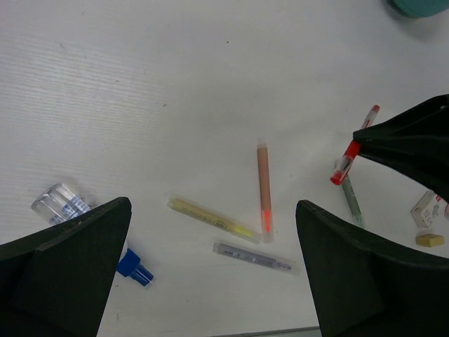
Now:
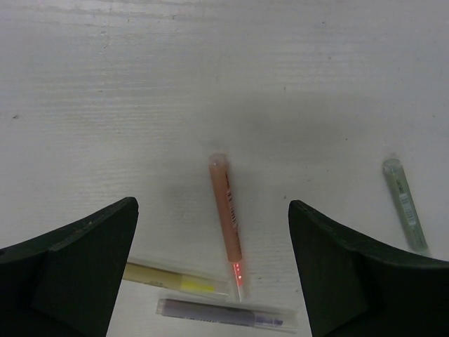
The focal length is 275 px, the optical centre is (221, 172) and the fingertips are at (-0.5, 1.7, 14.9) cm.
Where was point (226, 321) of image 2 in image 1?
[259, 262]
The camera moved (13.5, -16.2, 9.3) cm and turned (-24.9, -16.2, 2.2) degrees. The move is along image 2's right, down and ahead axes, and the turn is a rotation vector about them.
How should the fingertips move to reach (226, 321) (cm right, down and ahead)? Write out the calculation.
In image 1: (259, 262)
Lens distortion: small
Without the rotation = (259, 262) rotated by (24.9, 16.2, -2.2) degrees = (343, 138)
Disparity in y = 138 - 321 = -183 px
Pixels from centre = 138 - 172 = -34 px
Depth = (focal length * move down - pixels from centre * move ahead) / disparity = (275 * (-16.2) - (-34) * 9.3) / (-183) = (-4455 - (-316.2)) / (-183) = -4138.8 / (-183) = 22.6 cm
Right of the camera: about 0.4 cm
Down from the camera: about 12.4 cm
Offset = (right, down, depth) - fingertips = (0.4, 12.4, 22.6) - (-0.5, 1.7, 14.9) = (0.9, 10.7, 7.7) cm
If I closed now, would that point be between the fingertips? no
